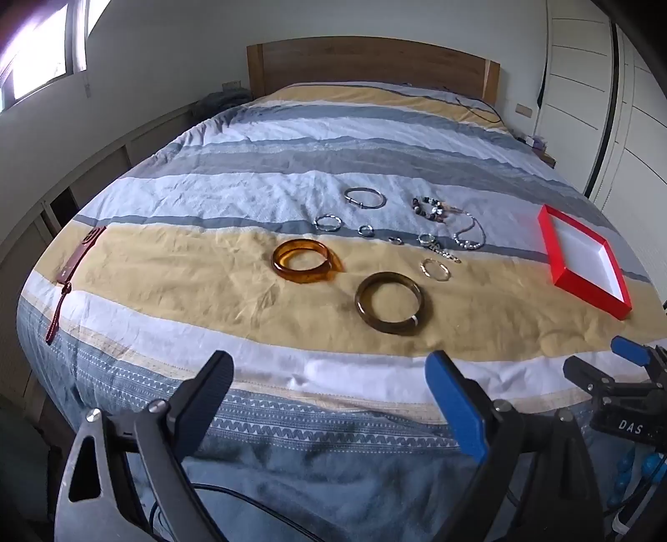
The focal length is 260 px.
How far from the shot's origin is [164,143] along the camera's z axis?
50.00 inches

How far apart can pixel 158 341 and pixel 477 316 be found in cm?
35.1

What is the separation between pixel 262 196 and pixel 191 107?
1.796 metres

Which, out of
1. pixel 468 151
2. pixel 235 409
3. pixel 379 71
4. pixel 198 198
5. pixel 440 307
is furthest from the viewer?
pixel 379 71

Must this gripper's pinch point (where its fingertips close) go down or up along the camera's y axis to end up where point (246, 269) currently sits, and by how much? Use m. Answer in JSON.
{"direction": "up", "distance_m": 0.048}

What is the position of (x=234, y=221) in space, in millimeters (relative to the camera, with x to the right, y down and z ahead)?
(-148, -92, 372)

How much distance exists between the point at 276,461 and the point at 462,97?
6.194 feet

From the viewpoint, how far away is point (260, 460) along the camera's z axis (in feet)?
0.487

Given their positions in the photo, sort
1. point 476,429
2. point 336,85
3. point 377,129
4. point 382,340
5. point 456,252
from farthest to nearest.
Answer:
point 336,85
point 377,129
point 456,252
point 382,340
point 476,429

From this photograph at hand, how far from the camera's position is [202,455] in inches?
5.85

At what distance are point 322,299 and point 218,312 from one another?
0.381ft

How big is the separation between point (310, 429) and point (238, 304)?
160 millimetres

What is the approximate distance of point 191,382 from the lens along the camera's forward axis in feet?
0.256

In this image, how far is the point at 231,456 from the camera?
0.149 meters

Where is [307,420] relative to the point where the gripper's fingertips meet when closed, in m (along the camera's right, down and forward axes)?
(-0.016, 0.065, 0.033)

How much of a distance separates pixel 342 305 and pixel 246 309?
10.2 centimetres

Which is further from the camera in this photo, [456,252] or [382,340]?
[456,252]

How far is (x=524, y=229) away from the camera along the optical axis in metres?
0.365

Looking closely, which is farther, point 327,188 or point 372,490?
point 327,188

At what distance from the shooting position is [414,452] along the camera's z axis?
0.155 metres

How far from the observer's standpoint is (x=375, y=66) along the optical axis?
4.194ft

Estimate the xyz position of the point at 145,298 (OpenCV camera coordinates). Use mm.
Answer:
(-240, 23, 269)

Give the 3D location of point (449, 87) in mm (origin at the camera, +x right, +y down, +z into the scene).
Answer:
(849, -1369, 1282)

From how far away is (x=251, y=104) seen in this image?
119.0 centimetres

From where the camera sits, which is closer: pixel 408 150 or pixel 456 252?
pixel 456 252

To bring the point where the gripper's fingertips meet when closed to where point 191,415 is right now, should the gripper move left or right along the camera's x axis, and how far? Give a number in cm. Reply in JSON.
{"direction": "left", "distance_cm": 4.5}

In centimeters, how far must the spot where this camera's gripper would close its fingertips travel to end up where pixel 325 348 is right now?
10.5
